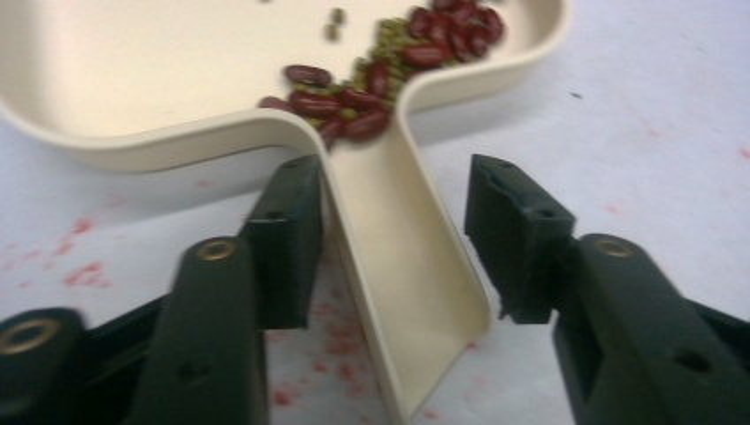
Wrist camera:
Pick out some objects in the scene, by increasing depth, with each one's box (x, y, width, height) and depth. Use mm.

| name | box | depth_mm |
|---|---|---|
| red kidney bean | [317, 115, 28, 34] | 121 |
| red kidney bean | [343, 110, 46, 32] | 122 |
| red kidney bean | [288, 90, 53, 29] | 123 |
| red kidney bean | [338, 87, 44, 23] | 124 |
| red kidney bean | [256, 96, 38, 17] | 125 |
| red kidney bean | [283, 66, 50, 21] | 129 |
| red kidney bean | [364, 60, 25, 37] | 129 |
| red kidney bean | [400, 42, 49, 25] | 132 |
| red kidney bean | [449, 27, 23, 35] | 136 |
| red kidney bean | [469, 25, 21, 33] | 137 |
| red kidney bean | [426, 12, 27, 32] | 138 |
| red kidney bean | [407, 7, 26, 32] | 139 |
| red kidney bean | [479, 9, 25, 35] | 141 |

